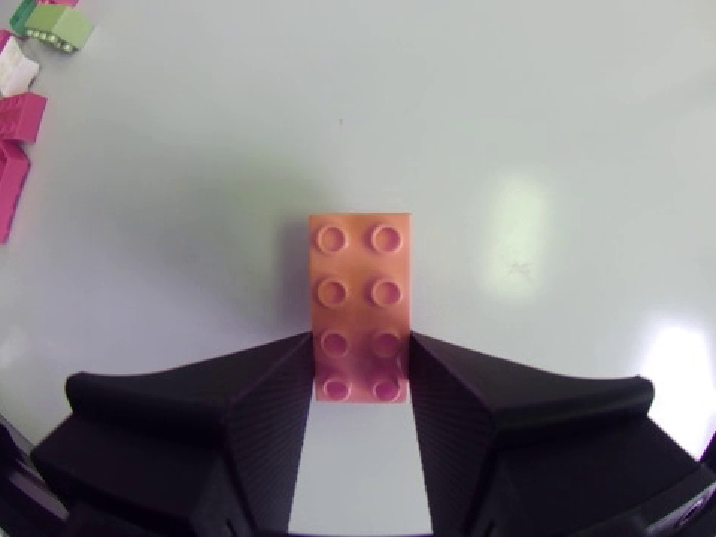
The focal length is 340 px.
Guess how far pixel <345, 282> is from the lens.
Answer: 4 inches
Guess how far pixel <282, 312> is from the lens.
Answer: 6 inches
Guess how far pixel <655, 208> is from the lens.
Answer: 5 inches
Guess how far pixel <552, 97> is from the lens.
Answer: 5 inches
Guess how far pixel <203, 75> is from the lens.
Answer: 5 inches
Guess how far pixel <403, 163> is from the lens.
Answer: 5 inches
